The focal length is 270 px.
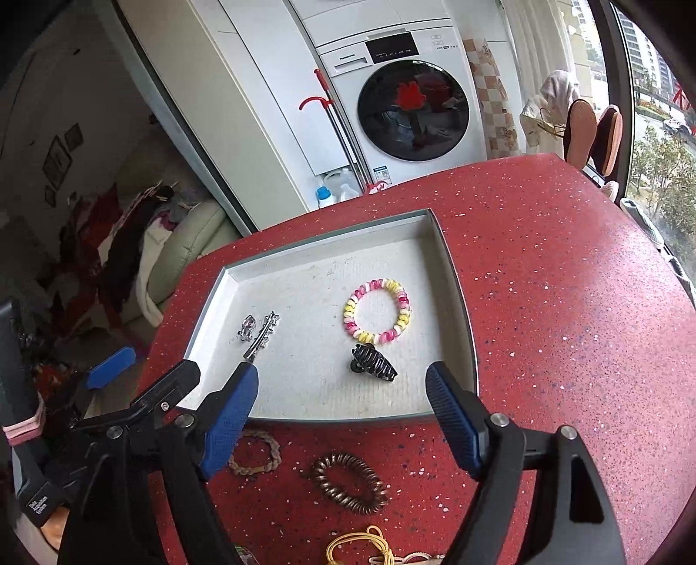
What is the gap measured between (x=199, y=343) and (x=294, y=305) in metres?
0.130

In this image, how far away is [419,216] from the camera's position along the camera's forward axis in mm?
275

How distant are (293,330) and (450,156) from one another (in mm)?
1191

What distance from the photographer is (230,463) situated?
0.196 metres

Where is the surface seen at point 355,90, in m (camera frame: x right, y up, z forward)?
(0.061, 0.861, 0.869)

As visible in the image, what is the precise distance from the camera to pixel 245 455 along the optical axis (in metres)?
0.203

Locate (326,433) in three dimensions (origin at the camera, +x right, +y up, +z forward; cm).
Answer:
(-1.1, -10.9, 19.5)

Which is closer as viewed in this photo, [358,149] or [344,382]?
[344,382]

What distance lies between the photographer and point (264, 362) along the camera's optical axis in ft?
0.859

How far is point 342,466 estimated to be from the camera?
6.80 inches

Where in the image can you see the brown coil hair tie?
(350,483)

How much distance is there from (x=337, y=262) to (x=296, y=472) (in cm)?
23.1

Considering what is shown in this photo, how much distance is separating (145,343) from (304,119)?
54.94 inches

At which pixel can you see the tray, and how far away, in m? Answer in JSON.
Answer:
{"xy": [452, 280], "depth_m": 0.211}

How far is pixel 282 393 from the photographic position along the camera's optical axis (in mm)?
231

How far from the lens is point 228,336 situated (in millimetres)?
311

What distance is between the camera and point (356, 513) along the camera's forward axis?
145 mm

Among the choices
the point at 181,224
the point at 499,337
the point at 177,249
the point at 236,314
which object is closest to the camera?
the point at 499,337

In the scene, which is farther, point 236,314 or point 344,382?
point 236,314
